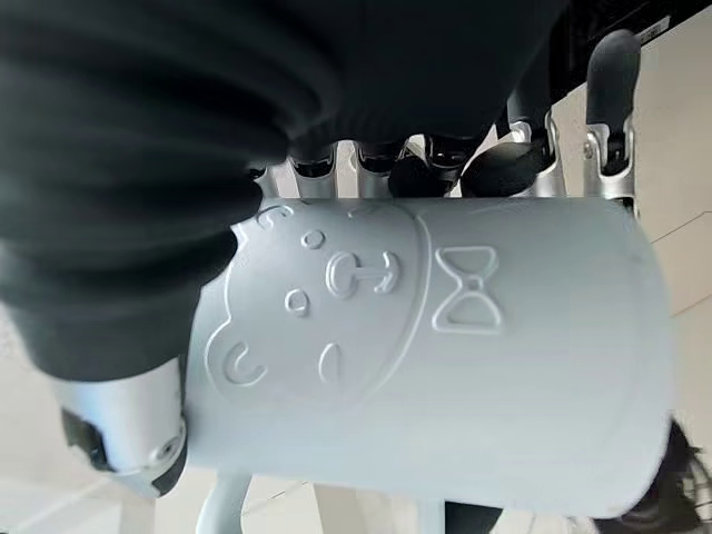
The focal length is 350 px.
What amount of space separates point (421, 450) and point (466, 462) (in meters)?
0.011

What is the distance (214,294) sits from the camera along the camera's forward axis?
93 millimetres

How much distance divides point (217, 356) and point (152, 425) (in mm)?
20

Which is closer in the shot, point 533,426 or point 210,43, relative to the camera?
point 210,43

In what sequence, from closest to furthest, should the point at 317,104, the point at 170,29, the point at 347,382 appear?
the point at 170,29
the point at 317,104
the point at 347,382

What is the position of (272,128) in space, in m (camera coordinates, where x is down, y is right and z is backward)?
(-0.027, -0.012, -0.060)

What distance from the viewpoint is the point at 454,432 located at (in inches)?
3.34

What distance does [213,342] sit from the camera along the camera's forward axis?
9.1 cm

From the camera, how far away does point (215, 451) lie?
0.092 m

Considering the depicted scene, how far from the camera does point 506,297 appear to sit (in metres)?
0.083

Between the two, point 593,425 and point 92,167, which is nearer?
point 92,167

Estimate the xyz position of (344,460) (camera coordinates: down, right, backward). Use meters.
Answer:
(0.046, 0.001, -0.093)

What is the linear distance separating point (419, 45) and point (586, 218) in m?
0.060

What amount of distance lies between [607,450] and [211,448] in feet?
0.302

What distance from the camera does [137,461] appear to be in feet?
0.249

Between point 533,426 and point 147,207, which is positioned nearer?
point 147,207

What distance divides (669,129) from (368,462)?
2.319 feet

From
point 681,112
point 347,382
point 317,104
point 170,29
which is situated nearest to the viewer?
point 170,29

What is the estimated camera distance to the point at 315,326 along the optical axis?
0.294ft

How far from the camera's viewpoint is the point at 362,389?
3.46 inches

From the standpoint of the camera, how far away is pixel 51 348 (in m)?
0.060

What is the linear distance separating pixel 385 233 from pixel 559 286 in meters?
0.043

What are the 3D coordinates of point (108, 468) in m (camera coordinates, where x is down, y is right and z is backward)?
(0.040, -0.050, -0.075)
